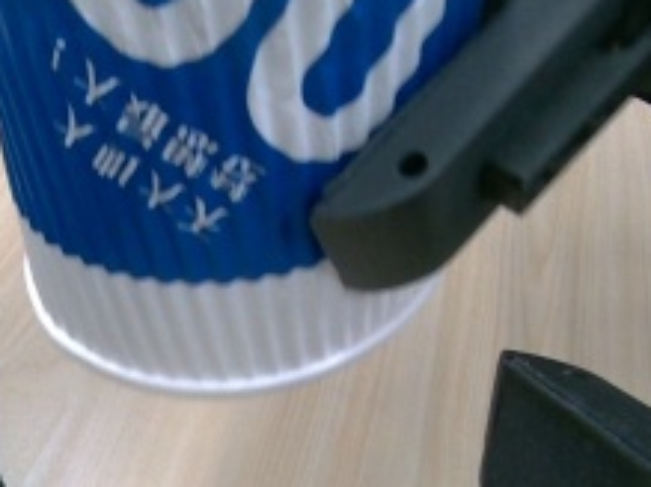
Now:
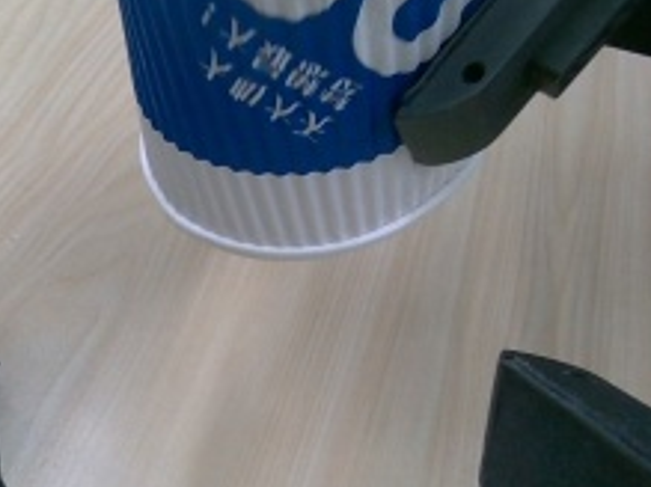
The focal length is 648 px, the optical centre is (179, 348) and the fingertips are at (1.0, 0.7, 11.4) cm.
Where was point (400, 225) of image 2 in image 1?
[335, 363]
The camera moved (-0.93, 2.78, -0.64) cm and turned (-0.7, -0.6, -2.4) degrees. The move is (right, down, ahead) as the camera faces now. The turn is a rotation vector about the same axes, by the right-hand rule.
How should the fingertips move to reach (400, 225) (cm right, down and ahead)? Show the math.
Same point in image 1: (335, 363)
Lens distortion: small
Corrected for the turn = (335, 363) rotated by (0.7, 0.6, 2.4) degrees = (342, 362)
Disparity in y = 362 - 225 = 137 px
Pixels from centre = 362 - 348 = 14 px
Depth = (focal length × move down - pixels from centre × move ahead) / disparity = (648 × 2.78 - 14 × (-0.64)) / 137 = (1801.44 - (-8.96)) / 137 = 1810.4 / 137 = 13.2 cm
Right of the camera = (x - centre x) × depth / focal length = (400 - 179) × 13.2 / 648 = 4.5 cm
Down from the camera = (y - centre y) × depth / focal length = (225 - 348) × 13.2 / 648 = -2.5 cm
From the fingertips = (right, down, depth) - fingertips = (4.5, -2.5, 13.2) - (1.0, 0.7, 11.4) = (3.5, -3.2, 1.8) cm
Would the fingertips close on that exact spot? no
